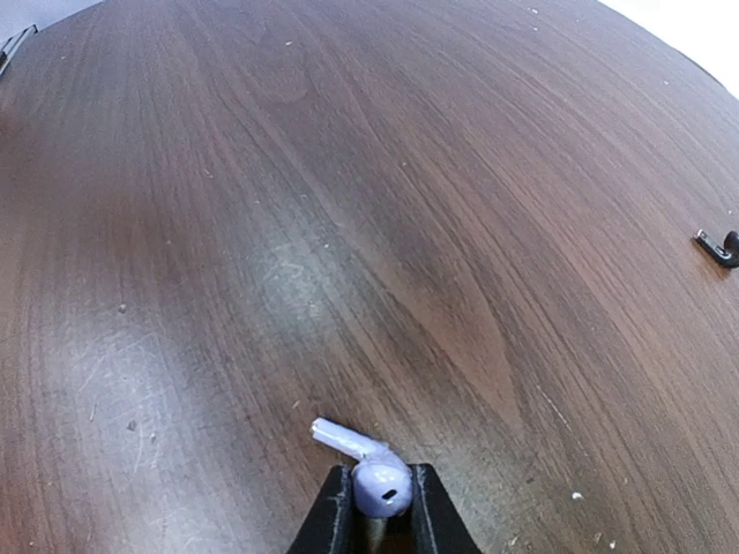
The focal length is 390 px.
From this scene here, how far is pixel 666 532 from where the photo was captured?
8.3 cm

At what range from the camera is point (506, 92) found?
0.199m

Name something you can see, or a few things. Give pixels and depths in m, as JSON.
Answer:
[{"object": "lilac earbud", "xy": [379, 483], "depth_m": 0.083}]

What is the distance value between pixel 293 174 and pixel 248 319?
0.066 metres

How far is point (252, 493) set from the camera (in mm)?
93

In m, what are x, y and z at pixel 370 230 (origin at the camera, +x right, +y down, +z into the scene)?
(-0.002, -0.016, 0.142)

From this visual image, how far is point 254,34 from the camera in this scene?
237 millimetres

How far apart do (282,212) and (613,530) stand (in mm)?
159

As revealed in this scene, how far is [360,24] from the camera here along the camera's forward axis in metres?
0.245

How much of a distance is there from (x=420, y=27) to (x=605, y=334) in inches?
9.49

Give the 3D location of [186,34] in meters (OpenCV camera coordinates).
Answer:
(-0.150, -0.191, 0.245)

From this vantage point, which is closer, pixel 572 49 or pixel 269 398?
pixel 269 398

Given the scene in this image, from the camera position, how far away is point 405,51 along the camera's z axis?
0.723 feet

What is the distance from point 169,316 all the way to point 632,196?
0.673 ft

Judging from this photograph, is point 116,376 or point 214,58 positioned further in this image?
point 214,58

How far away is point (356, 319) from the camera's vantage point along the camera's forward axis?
0.403 ft

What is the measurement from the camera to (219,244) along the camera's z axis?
0.137 m

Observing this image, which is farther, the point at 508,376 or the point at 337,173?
the point at 337,173
